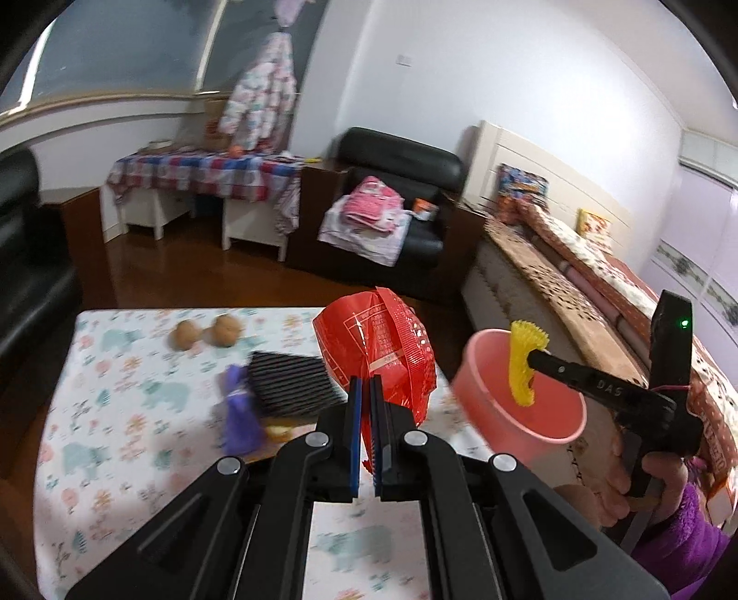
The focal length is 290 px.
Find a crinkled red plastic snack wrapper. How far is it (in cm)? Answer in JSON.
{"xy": [367, 334], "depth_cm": 13.2}
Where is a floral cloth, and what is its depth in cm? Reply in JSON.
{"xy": [137, 413], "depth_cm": 20.5}
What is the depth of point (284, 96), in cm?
126.3
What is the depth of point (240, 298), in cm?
118.6
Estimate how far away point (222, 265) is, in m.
1.349
